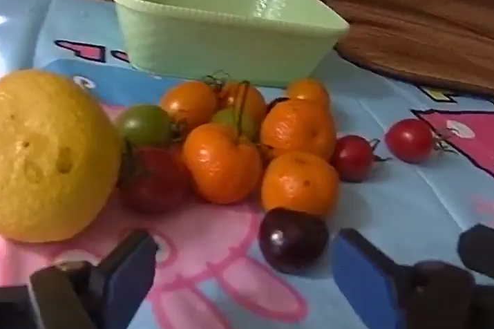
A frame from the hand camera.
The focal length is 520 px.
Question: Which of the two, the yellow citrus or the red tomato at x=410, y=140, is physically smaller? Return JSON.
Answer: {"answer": "red tomato"}

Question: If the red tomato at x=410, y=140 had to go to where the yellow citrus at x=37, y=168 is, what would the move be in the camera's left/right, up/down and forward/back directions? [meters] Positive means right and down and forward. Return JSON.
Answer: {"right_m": -0.17, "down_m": 0.00, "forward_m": -0.15}

